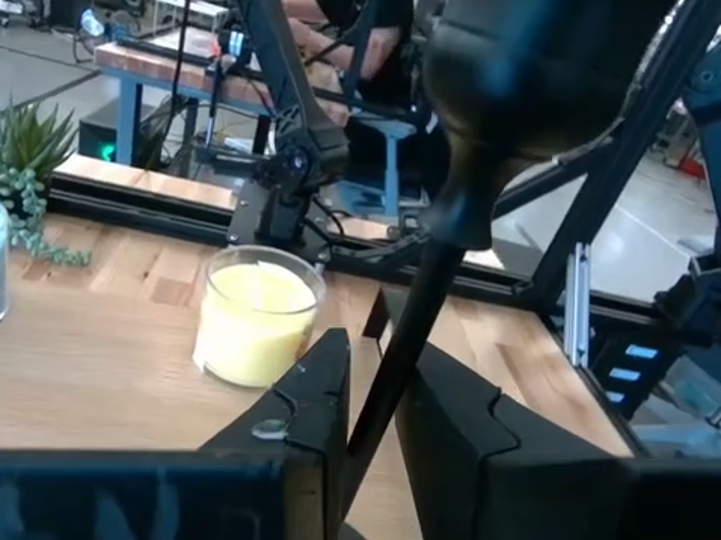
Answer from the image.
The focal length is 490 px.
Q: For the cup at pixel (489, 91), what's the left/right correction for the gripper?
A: right 1.2 cm
